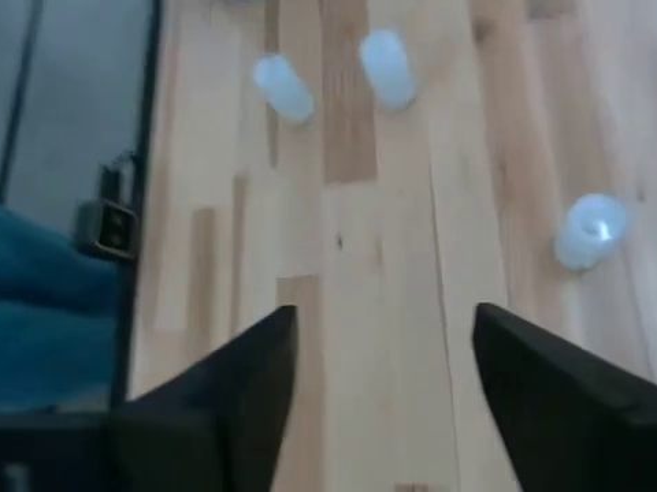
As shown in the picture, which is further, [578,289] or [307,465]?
[307,465]

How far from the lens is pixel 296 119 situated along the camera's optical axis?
394 mm

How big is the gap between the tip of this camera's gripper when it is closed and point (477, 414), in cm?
22.3

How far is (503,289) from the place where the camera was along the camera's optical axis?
12.07 inches

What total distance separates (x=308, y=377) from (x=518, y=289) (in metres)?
0.168

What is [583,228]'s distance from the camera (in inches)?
9.59

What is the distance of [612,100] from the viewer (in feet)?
1.025

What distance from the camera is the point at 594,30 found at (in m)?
0.331

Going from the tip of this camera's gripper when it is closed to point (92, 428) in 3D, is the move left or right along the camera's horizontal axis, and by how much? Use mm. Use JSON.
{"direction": "left", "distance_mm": 34}

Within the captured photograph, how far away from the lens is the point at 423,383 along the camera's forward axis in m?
0.309

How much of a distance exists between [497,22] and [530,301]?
233 mm

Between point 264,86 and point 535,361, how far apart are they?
32.4cm

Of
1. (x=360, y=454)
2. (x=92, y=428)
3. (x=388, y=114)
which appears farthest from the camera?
(x=388, y=114)

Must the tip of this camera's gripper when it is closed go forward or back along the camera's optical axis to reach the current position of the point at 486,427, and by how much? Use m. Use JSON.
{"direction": "forward", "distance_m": 0.180}

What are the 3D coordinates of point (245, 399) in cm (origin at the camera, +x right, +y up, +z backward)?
(-1.3, -2.4, -6.8)

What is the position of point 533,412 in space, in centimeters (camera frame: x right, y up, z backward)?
(3.6, -2.9, -7.6)

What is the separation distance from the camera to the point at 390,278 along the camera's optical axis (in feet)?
1.106

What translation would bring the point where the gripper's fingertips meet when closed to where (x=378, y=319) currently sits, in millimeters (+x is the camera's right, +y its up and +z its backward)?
(23, -36, -224)

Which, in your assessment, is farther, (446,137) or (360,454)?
(446,137)

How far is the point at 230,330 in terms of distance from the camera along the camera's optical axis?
0.374m

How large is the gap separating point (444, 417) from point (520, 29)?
1.012 feet

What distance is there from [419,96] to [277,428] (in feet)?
1.103

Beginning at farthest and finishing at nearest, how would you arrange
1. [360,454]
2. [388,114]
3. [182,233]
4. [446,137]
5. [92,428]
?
[182,233], [388,114], [446,137], [360,454], [92,428]

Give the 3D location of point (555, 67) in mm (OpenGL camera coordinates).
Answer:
(175, 138, -334)

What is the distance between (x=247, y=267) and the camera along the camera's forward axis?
38.4 cm

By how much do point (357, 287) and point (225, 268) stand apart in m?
0.123

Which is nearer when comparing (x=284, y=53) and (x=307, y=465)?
(x=307, y=465)
